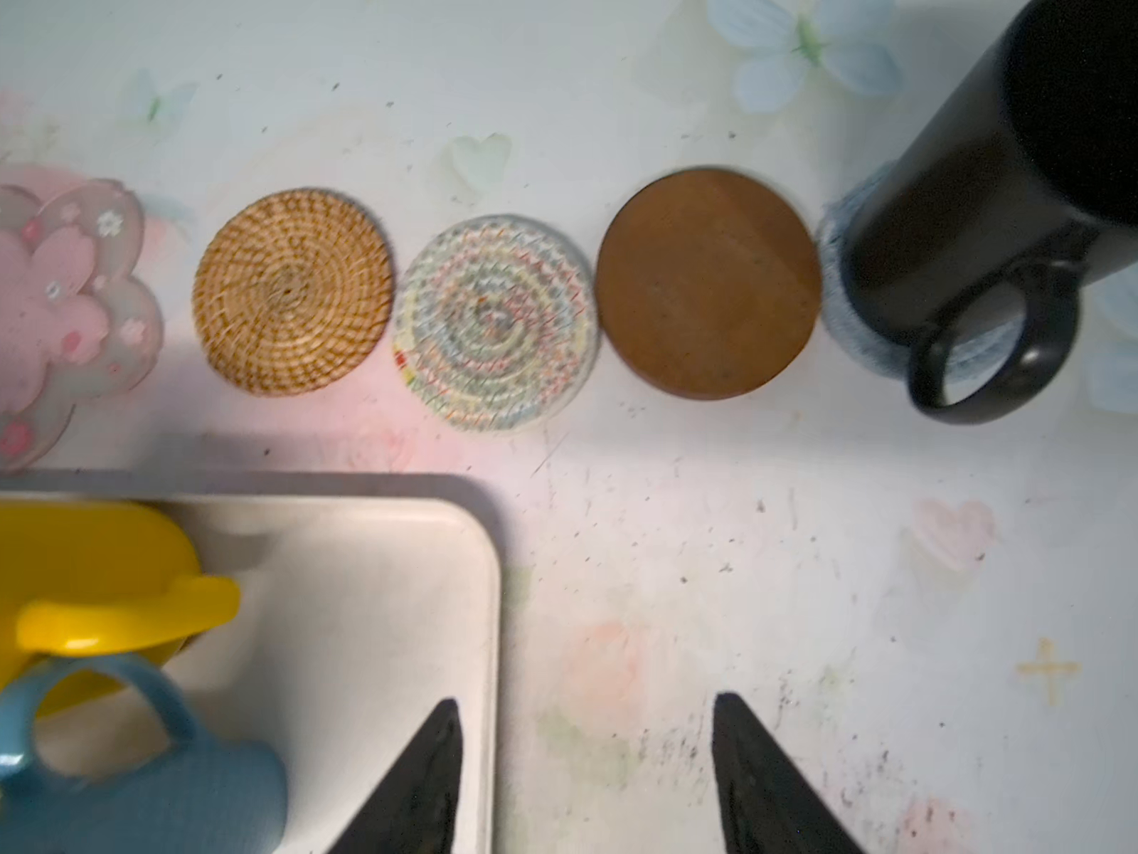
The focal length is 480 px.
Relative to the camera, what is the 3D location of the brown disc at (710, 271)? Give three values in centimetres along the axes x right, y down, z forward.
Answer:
(6.8, -8.0, 24.1)
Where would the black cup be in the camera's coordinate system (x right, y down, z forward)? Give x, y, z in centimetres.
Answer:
(13.3, -7.3, 14.5)
